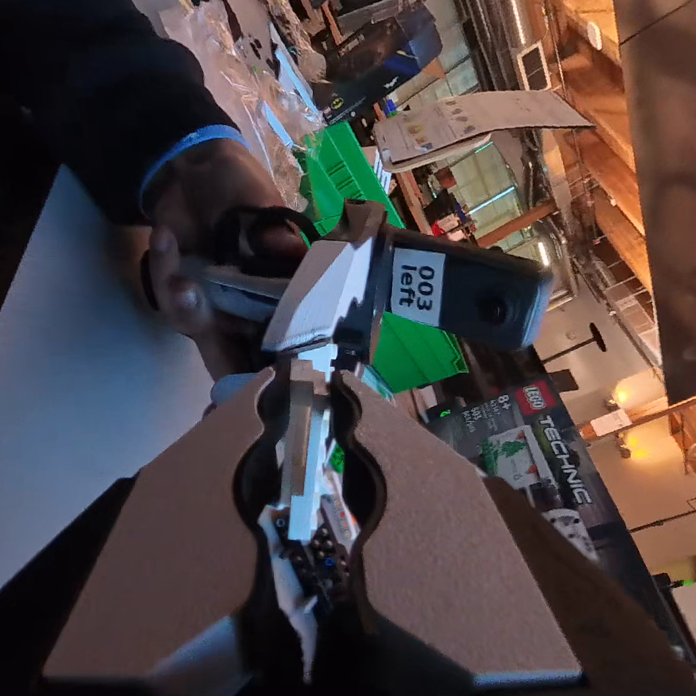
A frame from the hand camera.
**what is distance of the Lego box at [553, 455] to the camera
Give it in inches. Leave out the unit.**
25.5

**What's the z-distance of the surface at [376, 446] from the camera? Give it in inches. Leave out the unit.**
4.0

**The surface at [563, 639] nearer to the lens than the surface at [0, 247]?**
yes

